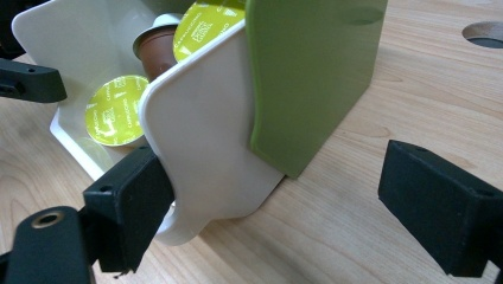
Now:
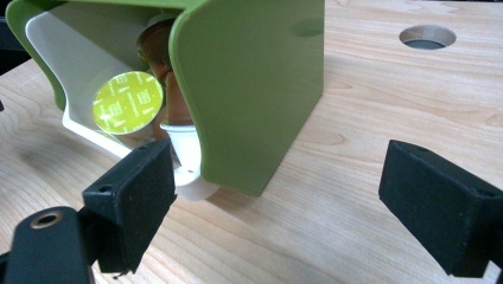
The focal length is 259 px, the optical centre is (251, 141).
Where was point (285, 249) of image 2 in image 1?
[318, 233]
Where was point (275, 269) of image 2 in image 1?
[306, 251]
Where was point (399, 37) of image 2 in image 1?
[462, 32]
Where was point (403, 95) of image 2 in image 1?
[461, 94]
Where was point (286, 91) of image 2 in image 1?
[338, 75]
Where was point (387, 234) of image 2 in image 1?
hidden
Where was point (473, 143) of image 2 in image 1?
out of view
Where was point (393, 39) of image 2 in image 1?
[454, 34]
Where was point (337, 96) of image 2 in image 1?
[385, 88]
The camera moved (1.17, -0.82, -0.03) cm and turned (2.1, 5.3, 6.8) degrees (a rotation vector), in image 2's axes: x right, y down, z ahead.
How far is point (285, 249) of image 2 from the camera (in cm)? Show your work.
In image 1: (318, 233)
Lens distortion: small
With the camera's turn undone = (318, 233) rotated by (-2.1, -5.3, -6.8) degrees = (305, 235)
Parallax in x = 305 - 285 = 20 px
Pixels from centre = 305 - 251 = 54 px
Depth = (focal length × move right - pixels from centre × move ahead) / parallax = (259 × 1.17 - 54 × (-0.03)) / 20 = (303.03 - (-1.62)) / 20 = 304.65 / 20 = 15.2 cm
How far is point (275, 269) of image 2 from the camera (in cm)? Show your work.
In image 1: (306, 251)
Lens distortion: small
With the camera's turn undone = (306, 251) rotated by (-2.1, -5.3, -6.8) degrees = (295, 254)
Parallax in x = 295 - 275 = 20 px
Pixels from centre = 295 - 251 = 44 px
Depth = (focal length × move right - pixels from centre × move ahead) / parallax = (259 × 1.17 - 44 × (-0.03)) / 20 = (303.03 - (-1.32)) / 20 = 304.35 / 20 = 15.2 cm
